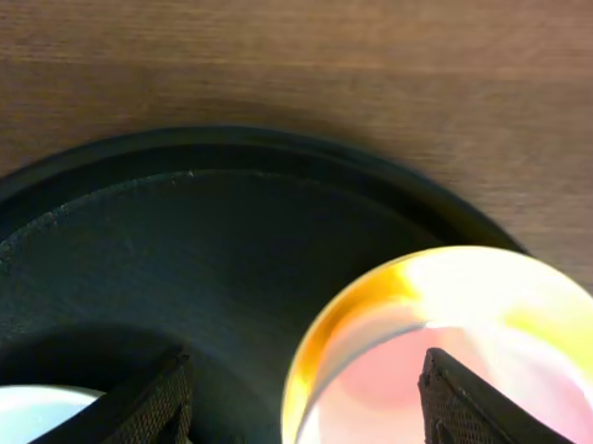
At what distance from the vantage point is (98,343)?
0.18 m

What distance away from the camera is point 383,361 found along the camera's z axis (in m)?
0.17

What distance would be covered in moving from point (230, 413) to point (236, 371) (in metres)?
0.02

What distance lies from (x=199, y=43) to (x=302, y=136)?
6.9cm

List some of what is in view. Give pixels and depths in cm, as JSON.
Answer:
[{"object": "round tray", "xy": [99, 248], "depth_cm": 18.3}, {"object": "pink cup", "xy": [407, 382], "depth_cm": 17.3}, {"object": "bowl", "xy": [505, 286], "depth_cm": 13.1}]

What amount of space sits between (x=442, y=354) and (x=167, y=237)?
13.3 centimetres

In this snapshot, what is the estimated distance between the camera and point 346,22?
0.602 ft

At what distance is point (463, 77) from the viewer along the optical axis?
18.3 cm

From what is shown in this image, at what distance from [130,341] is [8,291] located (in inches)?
2.34

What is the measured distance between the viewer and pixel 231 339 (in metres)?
0.18

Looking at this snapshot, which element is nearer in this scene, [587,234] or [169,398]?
[169,398]

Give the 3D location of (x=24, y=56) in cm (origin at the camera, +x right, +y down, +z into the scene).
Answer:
(-12.6, -7.7, 18.6)

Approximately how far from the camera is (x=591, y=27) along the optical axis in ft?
0.60

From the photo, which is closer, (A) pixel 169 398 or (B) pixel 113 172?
(A) pixel 169 398

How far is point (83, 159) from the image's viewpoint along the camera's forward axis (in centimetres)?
17.2

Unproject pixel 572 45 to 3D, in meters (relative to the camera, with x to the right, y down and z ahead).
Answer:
(0.129, -0.083, 0.182)

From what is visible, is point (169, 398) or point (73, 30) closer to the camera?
point (169, 398)

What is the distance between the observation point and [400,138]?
18.4cm
